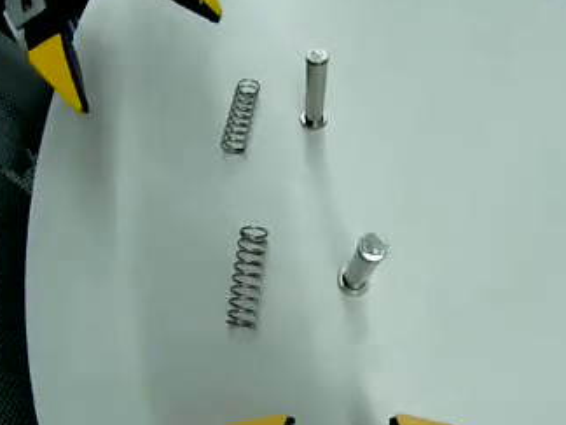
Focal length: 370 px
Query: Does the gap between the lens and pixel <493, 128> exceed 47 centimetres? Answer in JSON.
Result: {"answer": false}
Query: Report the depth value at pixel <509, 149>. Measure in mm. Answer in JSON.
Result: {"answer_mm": 222}
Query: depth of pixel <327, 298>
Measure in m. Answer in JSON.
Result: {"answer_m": 0.189}
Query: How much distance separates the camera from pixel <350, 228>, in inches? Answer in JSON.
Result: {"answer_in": 8.0}
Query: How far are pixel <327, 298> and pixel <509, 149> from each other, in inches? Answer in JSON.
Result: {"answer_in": 6.5}
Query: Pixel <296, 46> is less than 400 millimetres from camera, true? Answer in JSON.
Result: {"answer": true}
